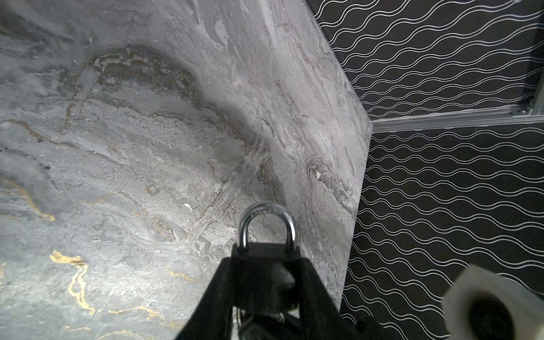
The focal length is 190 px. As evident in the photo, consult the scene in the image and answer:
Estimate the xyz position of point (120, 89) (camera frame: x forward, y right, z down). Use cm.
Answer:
(20.9, -16.1, -7.1)

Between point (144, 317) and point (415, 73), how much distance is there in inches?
30.42

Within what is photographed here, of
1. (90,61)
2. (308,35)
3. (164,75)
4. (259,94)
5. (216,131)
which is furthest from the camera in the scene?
(308,35)

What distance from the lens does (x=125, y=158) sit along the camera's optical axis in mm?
214

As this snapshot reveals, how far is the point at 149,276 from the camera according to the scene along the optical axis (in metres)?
0.234

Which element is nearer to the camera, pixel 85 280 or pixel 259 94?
pixel 85 280

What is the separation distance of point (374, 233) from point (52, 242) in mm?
758

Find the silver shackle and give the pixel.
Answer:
(266, 219)

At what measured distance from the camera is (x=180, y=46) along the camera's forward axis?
25.0 cm

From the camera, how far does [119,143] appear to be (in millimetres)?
210

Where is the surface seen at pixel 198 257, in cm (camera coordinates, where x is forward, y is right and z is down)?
(27.5, -10.0, 13.3)

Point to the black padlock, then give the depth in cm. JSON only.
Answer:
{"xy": [261, 273], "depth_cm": 8.3}

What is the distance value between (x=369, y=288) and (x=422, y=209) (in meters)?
0.284

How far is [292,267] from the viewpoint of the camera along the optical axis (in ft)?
0.271

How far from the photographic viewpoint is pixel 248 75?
1.073 ft

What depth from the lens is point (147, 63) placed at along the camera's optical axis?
0.226 metres

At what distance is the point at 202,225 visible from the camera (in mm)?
278

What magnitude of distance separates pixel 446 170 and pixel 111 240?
2.692 ft

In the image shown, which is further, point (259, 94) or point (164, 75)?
point (259, 94)
